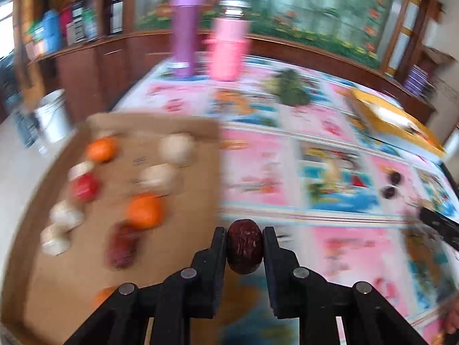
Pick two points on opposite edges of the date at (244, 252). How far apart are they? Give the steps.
True size ≈ 3.4 cm
Endpoints: (244, 218), (245, 274)
Size in pixels = sqrt((245 - 244)^2 + (274 - 218)^2) = 56 px
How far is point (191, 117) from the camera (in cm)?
25.0
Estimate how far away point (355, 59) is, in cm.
112.9
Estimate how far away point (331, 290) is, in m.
0.071
